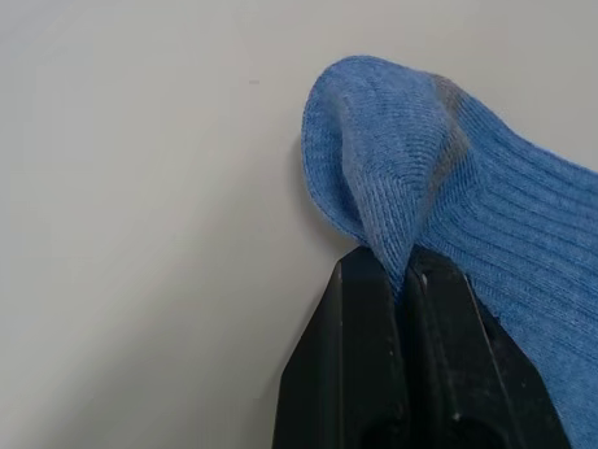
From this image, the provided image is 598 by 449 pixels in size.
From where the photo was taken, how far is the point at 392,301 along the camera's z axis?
0.073 meters

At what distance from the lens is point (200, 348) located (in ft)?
0.327

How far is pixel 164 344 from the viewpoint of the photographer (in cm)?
10.1

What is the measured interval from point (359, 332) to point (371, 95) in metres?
0.050

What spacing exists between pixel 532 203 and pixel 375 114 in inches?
1.51

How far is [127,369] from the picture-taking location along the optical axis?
99 mm

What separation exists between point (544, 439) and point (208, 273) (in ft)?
0.232

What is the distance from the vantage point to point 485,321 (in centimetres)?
6.8

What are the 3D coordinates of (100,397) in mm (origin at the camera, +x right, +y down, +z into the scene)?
(-36, 31, 97)

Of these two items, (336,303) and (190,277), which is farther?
(190,277)

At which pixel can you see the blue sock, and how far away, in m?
[550, 265], 0.094 m

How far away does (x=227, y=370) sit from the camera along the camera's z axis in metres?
0.097

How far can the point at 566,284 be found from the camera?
0.301ft

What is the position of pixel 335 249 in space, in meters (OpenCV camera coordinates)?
(0.008, 0.005, 0.106)

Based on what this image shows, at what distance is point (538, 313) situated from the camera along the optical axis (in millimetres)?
91

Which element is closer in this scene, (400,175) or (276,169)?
(400,175)

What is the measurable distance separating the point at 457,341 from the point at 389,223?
0.025 metres

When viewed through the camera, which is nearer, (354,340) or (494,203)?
(354,340)
